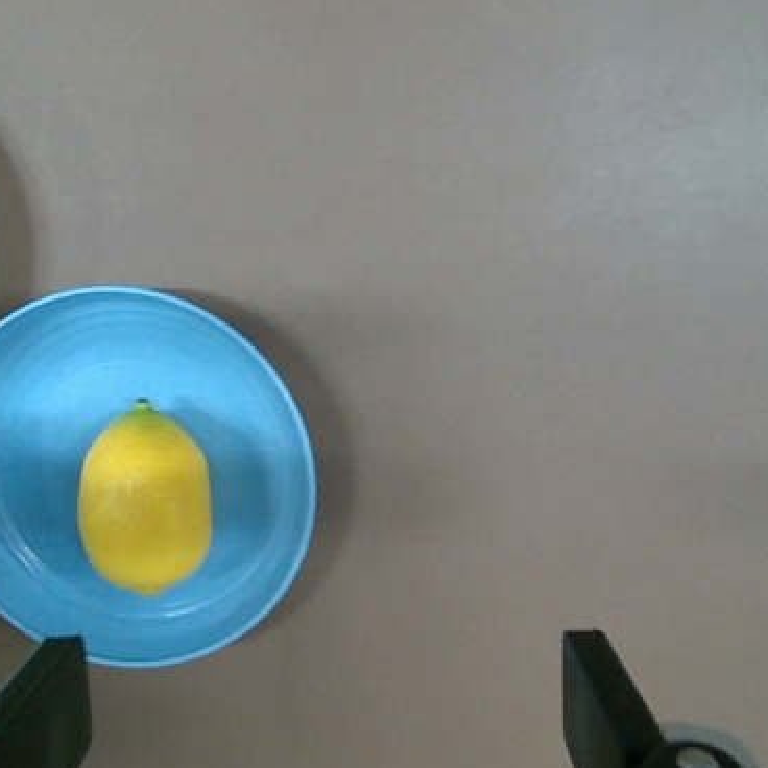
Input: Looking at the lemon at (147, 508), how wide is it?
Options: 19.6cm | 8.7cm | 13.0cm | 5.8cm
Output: 5.8cm
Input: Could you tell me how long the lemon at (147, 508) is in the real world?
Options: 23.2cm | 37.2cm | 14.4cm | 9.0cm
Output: 9.0cm
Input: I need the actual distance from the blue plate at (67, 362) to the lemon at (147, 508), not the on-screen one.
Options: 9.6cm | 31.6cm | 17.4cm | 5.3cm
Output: 9.6cm
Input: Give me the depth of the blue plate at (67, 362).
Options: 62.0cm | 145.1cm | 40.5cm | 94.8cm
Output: 40.5cm
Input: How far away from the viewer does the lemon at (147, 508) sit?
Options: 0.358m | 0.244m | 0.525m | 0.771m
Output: 0.358m
